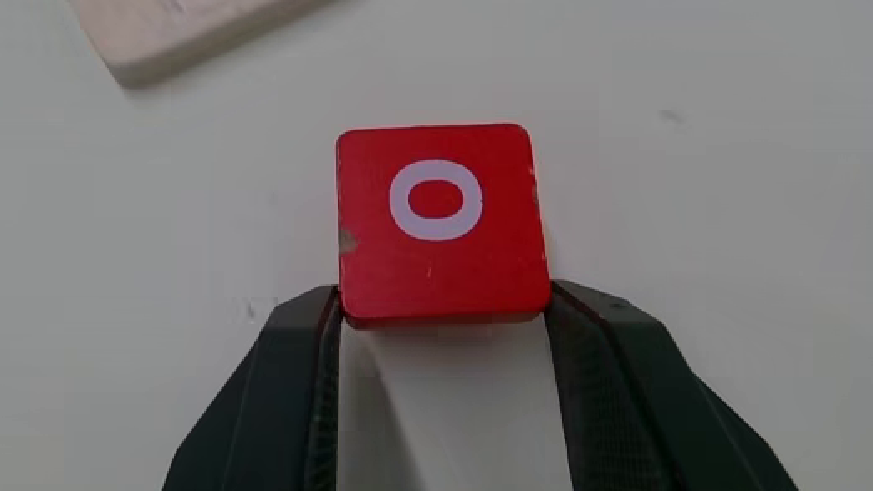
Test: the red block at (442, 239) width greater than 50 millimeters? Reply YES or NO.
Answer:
NO
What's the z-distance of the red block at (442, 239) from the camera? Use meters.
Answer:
0.096
